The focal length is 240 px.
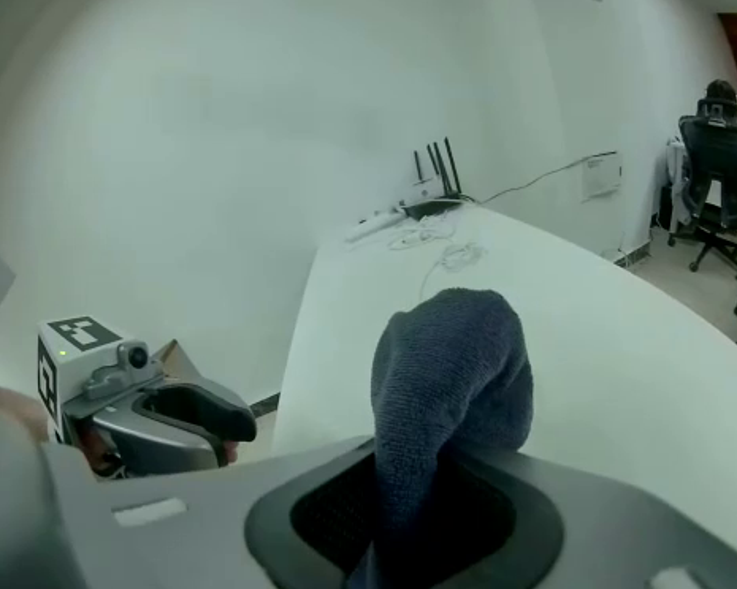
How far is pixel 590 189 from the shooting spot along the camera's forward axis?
796mm

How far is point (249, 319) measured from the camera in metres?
1.157

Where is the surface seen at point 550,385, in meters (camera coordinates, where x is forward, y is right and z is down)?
(0.196, 0.191, 0.095)

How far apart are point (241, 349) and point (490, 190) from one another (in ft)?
4.683

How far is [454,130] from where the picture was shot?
2.818 feet

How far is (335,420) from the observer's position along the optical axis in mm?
290

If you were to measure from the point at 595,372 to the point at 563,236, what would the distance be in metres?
1.060

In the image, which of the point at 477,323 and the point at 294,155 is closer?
the point at 477,323

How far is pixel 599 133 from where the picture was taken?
684 mm

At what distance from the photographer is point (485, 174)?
2.913 feet

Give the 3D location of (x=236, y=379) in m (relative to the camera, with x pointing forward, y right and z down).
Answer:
(1.301, -0.784, 0.476)

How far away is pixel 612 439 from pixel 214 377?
1660 mm

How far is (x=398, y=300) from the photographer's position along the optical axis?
454 mm

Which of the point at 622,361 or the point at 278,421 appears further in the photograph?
the point at 278,421

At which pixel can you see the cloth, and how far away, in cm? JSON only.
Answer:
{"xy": [447, 374], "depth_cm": 7.9}

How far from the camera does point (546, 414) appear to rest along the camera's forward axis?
6.96 inches

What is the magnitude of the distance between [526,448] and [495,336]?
17.0cm

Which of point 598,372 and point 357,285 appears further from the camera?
point 357,285
